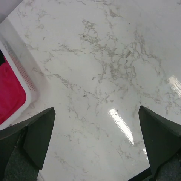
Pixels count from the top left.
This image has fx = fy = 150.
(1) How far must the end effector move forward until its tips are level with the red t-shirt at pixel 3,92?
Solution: 216 mm
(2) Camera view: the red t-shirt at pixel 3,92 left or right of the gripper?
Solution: left
